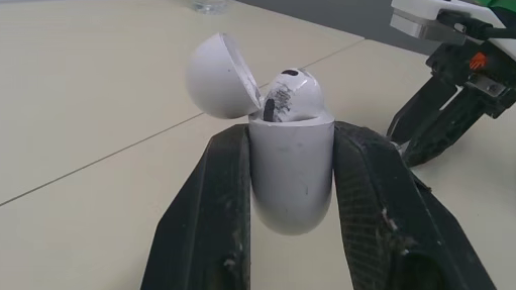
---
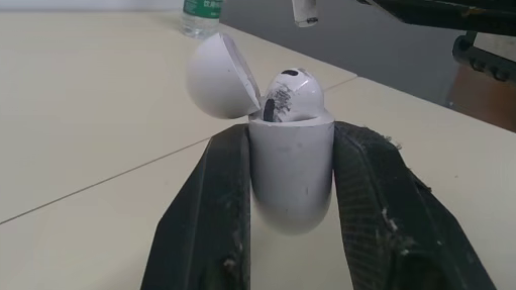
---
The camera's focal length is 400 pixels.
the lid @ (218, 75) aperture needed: 0.6 inches.
